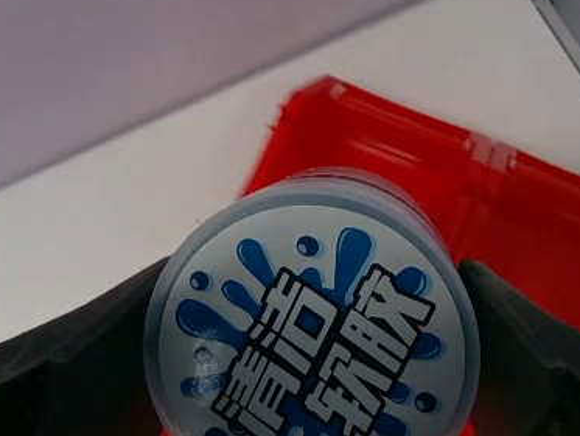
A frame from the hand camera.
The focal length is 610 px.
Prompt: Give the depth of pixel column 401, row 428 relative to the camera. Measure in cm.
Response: 11.1 cm

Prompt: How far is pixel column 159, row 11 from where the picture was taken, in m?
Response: 0.342 m

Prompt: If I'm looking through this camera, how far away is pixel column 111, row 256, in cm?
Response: 42.1 cm

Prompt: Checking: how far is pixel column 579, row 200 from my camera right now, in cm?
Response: 35.5 cm

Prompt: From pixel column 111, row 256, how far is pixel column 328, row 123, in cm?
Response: 17.0 cm

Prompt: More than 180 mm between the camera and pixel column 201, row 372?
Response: No

